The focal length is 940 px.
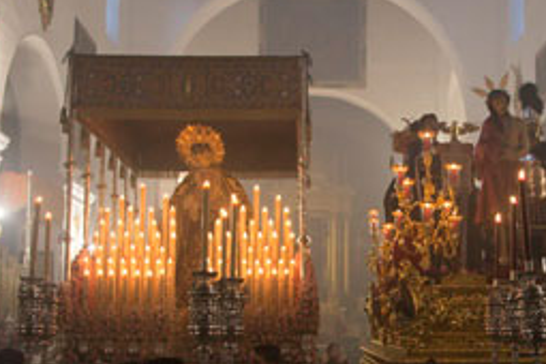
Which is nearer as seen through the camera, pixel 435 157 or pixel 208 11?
pixel 435 157

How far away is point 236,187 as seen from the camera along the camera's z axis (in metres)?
12.3

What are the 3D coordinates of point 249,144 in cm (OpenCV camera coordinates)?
(-34, -56, 1428)

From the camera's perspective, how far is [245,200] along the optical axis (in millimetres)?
12024

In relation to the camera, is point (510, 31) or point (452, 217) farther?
point (510, 31)

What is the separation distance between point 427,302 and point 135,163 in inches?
257

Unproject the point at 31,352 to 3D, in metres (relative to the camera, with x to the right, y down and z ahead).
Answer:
(-1.93, 1.37, 7.68)

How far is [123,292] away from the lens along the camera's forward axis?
32.8 feet

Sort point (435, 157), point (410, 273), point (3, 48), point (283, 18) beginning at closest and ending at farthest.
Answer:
point (410, 273)
point (435, 157)
point (3, 48)
point (283, 18)

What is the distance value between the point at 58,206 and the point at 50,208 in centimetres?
82

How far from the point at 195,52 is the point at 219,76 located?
17.0m

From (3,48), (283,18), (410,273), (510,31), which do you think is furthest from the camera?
(283,18)

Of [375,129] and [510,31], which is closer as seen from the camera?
[510,31]

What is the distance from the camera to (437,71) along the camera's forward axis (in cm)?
2778

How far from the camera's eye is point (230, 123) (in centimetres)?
1322

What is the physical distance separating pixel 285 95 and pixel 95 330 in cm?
337

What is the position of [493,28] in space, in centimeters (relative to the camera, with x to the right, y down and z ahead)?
(562, -389, 2386)

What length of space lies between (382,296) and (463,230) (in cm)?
199

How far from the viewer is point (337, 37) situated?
1103 inches

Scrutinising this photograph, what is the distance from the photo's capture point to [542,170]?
35.0 ft

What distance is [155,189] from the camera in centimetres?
2553

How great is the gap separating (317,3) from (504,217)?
1881 centimetres

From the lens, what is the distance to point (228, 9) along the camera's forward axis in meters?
28.2
